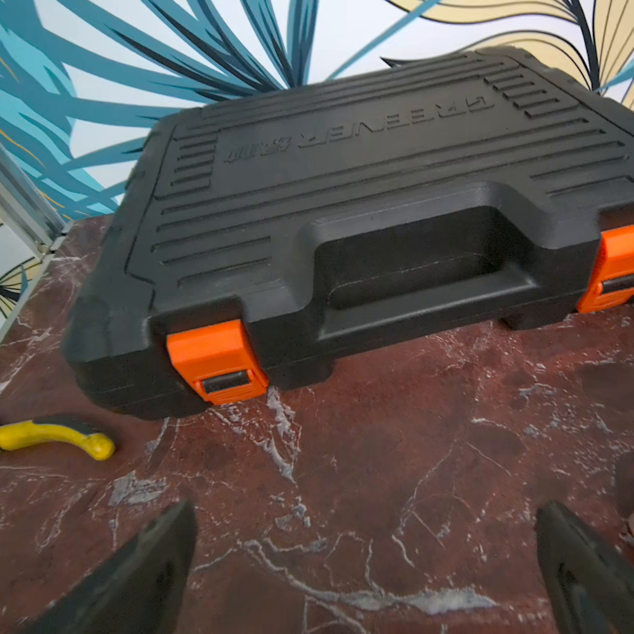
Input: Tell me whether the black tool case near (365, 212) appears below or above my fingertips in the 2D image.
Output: above
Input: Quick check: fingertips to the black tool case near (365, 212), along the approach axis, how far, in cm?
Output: 14.2
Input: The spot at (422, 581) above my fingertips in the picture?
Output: no
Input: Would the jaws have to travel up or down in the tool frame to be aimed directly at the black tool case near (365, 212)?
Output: up
